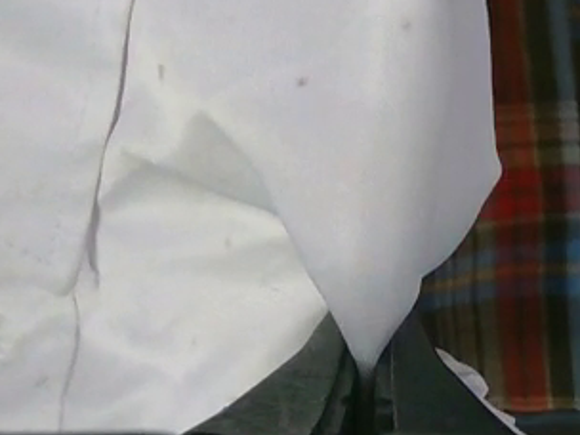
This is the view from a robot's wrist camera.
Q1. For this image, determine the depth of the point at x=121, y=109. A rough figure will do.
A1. From where the picture was taken, the point at x=121, y=109 is about 16cm away.

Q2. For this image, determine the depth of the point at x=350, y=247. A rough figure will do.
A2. From where the picture was taken, the point at x=350, y=247 is about 13cm away.

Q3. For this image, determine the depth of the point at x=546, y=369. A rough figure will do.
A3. From where the picture was taken, the point at x=546, y=369 is about 27cm away.

